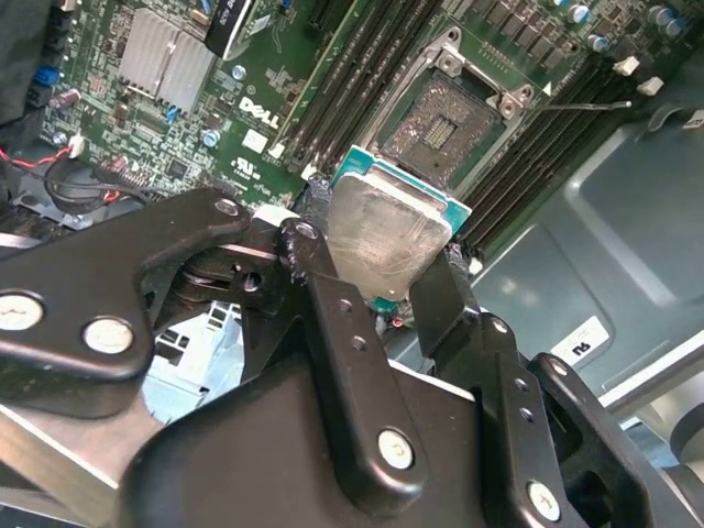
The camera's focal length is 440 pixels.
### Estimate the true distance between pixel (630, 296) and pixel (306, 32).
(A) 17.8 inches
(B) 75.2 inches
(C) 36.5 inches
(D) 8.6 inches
(D) 8.6 inches

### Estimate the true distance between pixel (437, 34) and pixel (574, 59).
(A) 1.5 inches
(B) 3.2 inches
(B) 3.2 inches

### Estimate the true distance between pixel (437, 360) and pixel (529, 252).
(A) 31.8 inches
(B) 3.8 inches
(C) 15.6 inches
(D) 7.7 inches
(D) 7.7 inches

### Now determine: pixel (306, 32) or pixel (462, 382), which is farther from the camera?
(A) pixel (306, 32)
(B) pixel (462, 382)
(A) pixel (306, 32)

